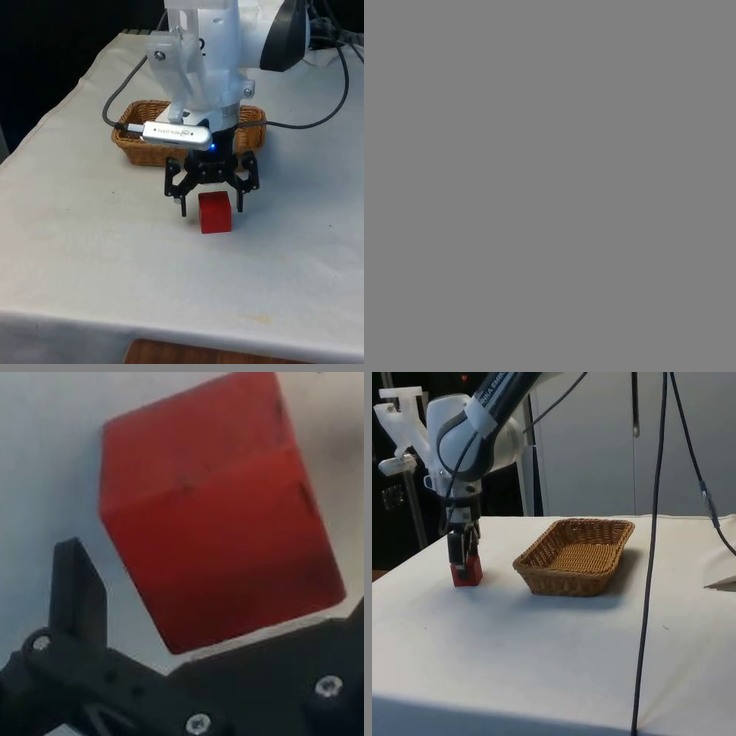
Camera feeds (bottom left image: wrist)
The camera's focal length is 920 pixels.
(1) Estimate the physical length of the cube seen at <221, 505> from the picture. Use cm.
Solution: 6.7
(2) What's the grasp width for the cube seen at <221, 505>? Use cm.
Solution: 4.8
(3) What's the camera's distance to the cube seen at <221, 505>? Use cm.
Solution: 21.2
